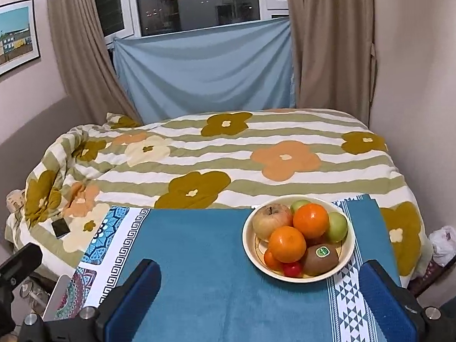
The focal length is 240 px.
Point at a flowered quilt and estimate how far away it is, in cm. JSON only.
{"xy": [227, 160], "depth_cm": 99.5}
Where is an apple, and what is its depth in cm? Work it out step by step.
Position in the image: (271, 217)
Endpoints: (253, 230), (289, 208)
Size in pixels = sqrt((289 - 253)^2 + (230 - 208)^2) = 42 px
Real size ≈ 7.3 cm
Distance from the camera = focal length * real size / size in pixels = 240 * 7.3 / 42 = 41.7 cm
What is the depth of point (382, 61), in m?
1.071
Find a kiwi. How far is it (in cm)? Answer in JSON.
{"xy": [320, 258], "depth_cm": 35.4}
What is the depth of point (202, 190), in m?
0.862
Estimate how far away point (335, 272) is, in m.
0.340
